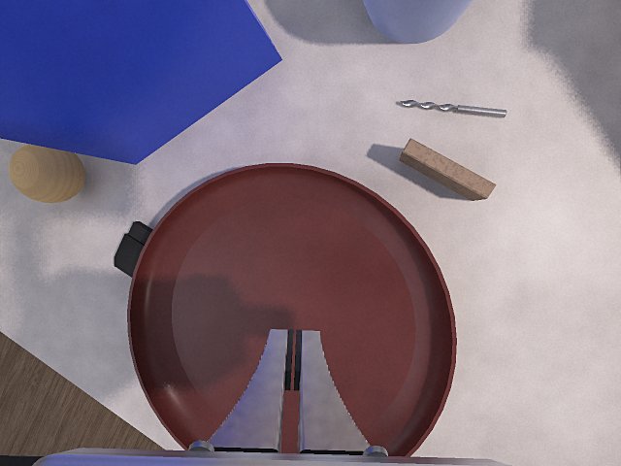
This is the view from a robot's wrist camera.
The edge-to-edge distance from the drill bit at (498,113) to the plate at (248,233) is 5.9cm.
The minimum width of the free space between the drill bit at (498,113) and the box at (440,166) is 2.5cm.
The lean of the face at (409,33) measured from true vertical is 10 deg.
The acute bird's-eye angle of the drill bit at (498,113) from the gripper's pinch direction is 7 deg.
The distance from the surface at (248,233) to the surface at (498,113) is 17.3cm.
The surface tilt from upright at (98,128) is 0 deg.
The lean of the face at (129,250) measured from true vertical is 90 deg.
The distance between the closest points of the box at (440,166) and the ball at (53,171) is 22.5cm.
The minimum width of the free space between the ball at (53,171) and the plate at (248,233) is 7.3cm.
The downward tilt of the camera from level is 78 deg.
